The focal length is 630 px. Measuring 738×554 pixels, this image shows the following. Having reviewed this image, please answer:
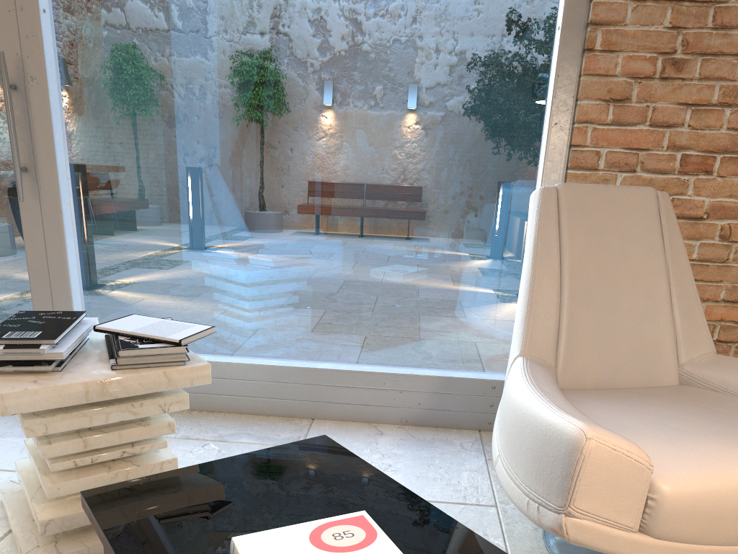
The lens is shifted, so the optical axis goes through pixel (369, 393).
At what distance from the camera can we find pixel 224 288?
101 inches

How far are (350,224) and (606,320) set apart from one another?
3.43 feet

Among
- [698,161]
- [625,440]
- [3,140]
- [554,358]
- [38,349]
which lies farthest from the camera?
[3,140]

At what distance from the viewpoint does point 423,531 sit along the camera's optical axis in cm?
122

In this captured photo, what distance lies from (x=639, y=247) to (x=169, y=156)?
1.73 meters

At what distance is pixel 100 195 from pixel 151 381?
4.19ft

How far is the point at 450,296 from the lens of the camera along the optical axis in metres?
2.51

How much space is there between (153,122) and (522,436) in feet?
6.11

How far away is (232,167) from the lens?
7.90 feet

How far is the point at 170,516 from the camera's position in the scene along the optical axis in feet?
4.04

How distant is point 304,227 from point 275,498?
144cm

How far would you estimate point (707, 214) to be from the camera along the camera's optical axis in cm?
224

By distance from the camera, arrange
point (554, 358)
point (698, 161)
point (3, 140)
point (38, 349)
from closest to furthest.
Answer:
point (38, 349) < point (554, 358) < point (698, 161) < point (3, 140)

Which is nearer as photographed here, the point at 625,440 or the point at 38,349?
the point at 625,440

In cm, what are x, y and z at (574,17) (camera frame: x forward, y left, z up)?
(210, -69, 126)

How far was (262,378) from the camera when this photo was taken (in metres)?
2.61

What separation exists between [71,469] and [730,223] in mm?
2309

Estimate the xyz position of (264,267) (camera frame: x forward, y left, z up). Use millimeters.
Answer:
(2524, 421, 510)

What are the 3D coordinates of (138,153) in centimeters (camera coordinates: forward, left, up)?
(242, 89, 93)

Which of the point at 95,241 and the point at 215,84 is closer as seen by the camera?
the point at 215,84

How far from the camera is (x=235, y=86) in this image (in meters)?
2.31

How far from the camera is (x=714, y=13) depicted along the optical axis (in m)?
2.04

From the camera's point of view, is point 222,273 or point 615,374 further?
point 222,273
